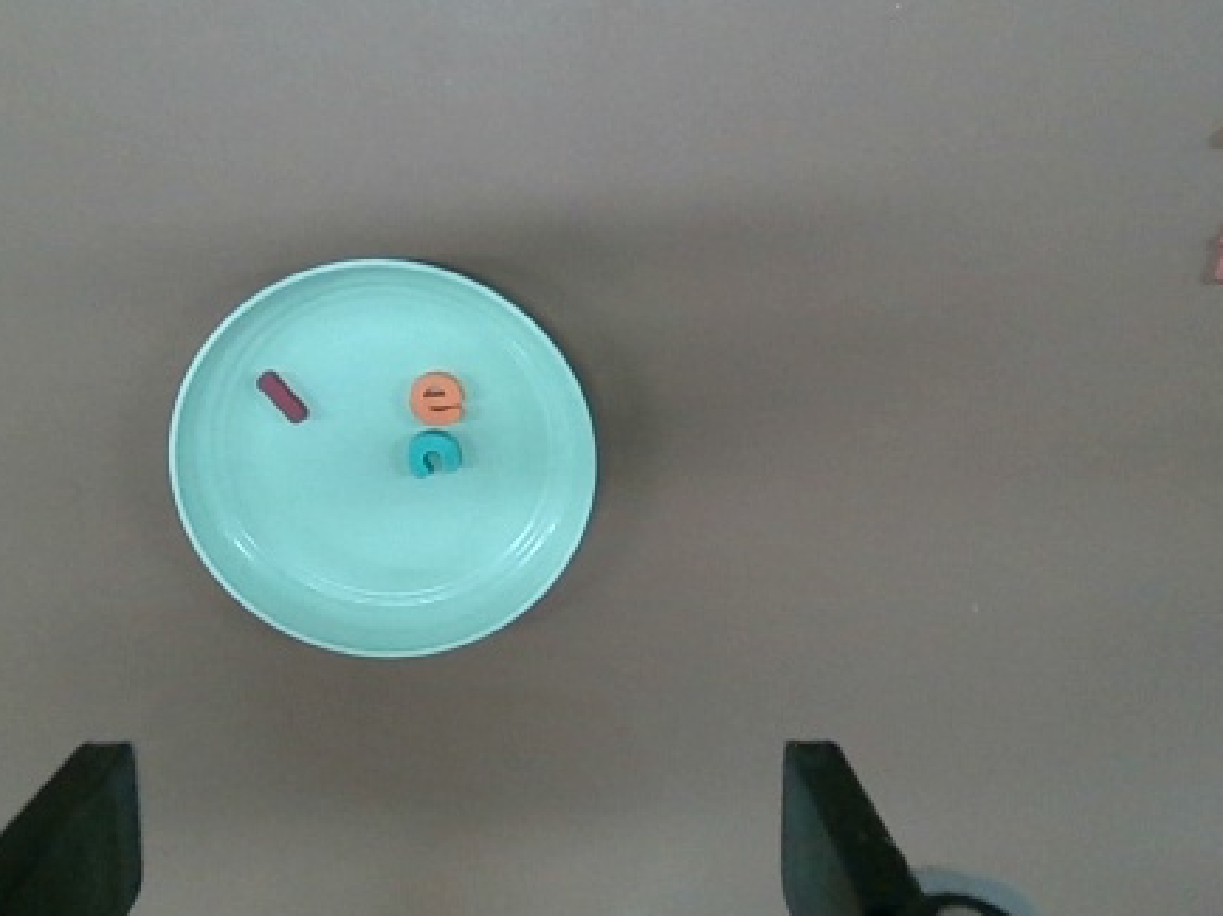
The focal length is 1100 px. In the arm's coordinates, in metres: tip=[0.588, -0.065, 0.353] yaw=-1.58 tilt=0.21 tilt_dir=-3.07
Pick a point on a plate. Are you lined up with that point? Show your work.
Plate: at (359, 553)
Spot straight below the gripper: (496, 258)
Error right in the picture ≈ -0.071 m
Error up in the picture ≈ -0.145 m
Picture right, in the arm's axes = (cos(yaw), sin(yaw)) = (cos(-1.58), sin(-1.58)) = (-0.009, -1.000)
Picture up, in the arm's axes = (-sin(yaw), cos(yaw)) = (1.000, -0.009)
Move = error right × picture right + error up × picture up = -0.071 × (-0.009, -1.000) + (-0.145) × (1.000, -0.009) = (-0.144, 0.072) m
New position = tip + move = (0.588, -0.065) + (-0.144, 0.072) = (0.444, 0.007) m
Distance to move = √((-0.144)² + 0.072²) = 0.161 m
Lined up (within 0.02 m)? 0.161 ≥ 0.02, so no
